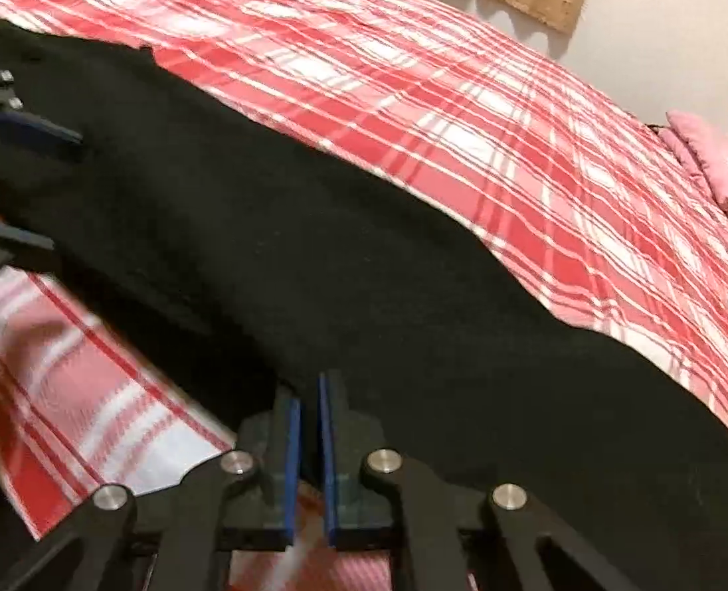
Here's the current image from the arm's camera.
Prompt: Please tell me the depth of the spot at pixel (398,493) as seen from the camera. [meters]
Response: The depth is 0.075 m.

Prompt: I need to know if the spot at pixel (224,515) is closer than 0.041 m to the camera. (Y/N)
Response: N.

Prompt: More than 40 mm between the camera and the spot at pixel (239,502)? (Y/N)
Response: Y.

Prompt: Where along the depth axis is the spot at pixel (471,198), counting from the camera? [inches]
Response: Depth: 10.4 in.

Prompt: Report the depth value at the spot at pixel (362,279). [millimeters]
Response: 173 mm, roughly.

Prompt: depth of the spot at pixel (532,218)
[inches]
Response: Its depth is about 11.0 in.

